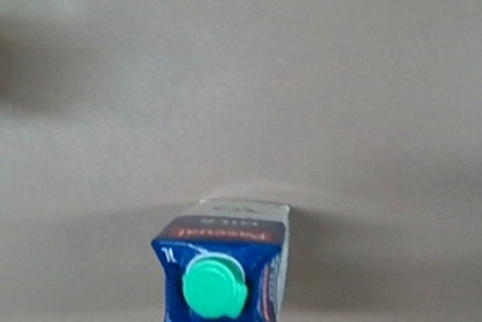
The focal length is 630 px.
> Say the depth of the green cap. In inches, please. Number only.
13.0
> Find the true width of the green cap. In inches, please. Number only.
1.3
